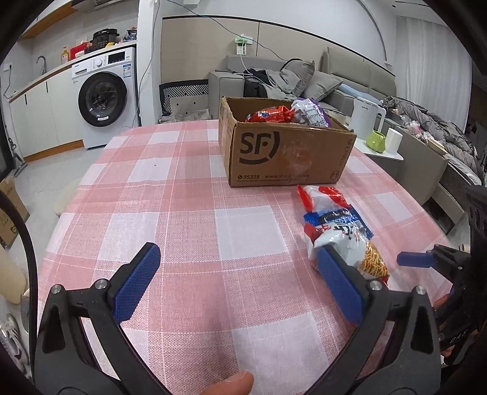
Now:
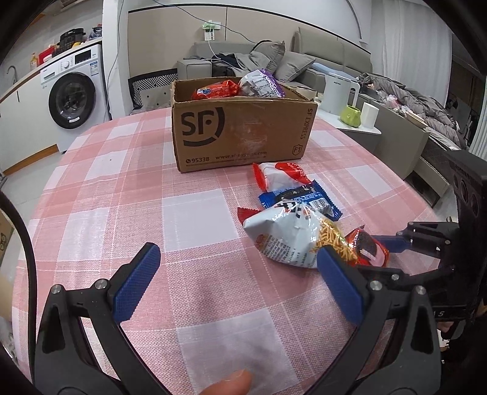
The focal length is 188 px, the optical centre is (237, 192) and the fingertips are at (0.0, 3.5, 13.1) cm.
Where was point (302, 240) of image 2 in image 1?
[351, 258]
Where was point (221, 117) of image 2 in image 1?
[276, 141]
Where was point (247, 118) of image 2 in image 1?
[297, 143]
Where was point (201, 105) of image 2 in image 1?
[261, 128]
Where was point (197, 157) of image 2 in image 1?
[248, 174]
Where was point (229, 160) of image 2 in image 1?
[276, 180]
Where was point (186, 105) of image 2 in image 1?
[248, 126]
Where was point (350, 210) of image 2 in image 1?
[377, 232]
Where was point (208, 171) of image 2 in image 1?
[256, 188]
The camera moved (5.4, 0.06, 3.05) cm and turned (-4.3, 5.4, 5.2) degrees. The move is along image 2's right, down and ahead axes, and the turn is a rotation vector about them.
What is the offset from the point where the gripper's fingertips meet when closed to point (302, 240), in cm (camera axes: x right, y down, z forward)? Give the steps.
Same point in image 1: (351, 258)
Lens distortion: too large to triangulate
Depth ≈ 17.1 cm
Right of the camera ≈ 6.3 cm
Down from the camera ≈ 4.7 cm
Offset = (right, down, depth) - fingertips = (6.3, 4.7, 17.1) - (0.0, 3.5, 13.1) = (6.3, 1.2, 4.0) cm
If I closed now, would that point be between the fingertips? no
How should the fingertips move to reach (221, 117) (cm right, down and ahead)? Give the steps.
Same point in image 1: (276, 141)
Lens distortion: too large to triangulate
Depth ≈ 26.6 cm
Right of the camera ≈ -2.4 cm
Down from the camera ≈ -11.3 cm
Offset = (right, down, depth) - fingertips = (-2.4, -11.3, 26.6) - (0.0, 3.5, 13.1) = (-2.4, -14.8, 13.5) cm
If I closed now, would that point be between the fingertips? no
